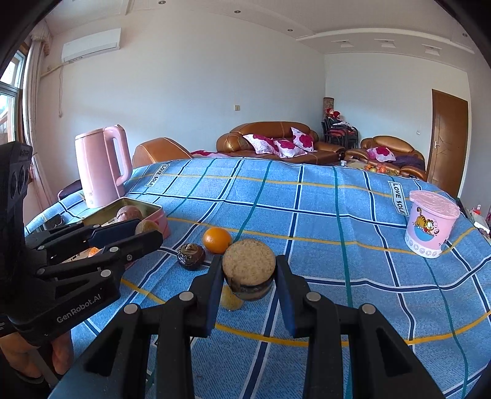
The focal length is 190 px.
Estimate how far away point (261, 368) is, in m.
0.113
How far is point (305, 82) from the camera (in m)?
3.131
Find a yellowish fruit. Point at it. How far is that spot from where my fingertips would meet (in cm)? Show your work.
Where the fingertips would meet: pixel (249, 263), depth ≈ 12.9 cm
Yellowish fruit: pixel (217, 238), depth ≈ 24.0 cm
Forward = object depth - fingertip depth = 24.0 - 12.9 = 11.1 cm
Right of the fingertips ≈ -4.0 cm
Down from the fingertips ≈ -0.1 cm
Total distance = sqrt(forward^2 + right^2 + down^2) = sqrt(11.1^2 + (-4.0)^2 + (-0.1)^2) = 11.8 cm
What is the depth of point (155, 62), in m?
1.613
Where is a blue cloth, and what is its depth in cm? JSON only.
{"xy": [334, 222], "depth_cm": 29.5}
